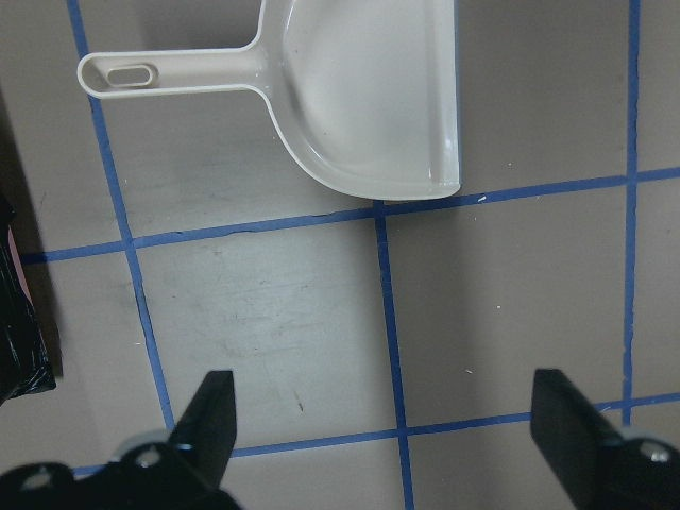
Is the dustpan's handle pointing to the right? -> No, the handle points to the left.
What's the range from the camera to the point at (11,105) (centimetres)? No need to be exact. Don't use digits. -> Forty-four centimetres.
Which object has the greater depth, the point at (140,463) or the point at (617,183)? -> The point at (617,183).
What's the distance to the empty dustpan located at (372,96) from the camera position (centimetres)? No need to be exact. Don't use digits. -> Forty-four centimetres.
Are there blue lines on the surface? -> Yes, blue lines form a grid on the surface.
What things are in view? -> A white dustpan, blue tape lines, a black plastic-wrapped object and black gripper fingers.
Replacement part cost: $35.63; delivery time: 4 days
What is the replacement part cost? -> The replacement part costs $35.63.
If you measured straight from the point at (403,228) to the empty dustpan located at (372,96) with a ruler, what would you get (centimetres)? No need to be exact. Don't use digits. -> Twelve centimetres.
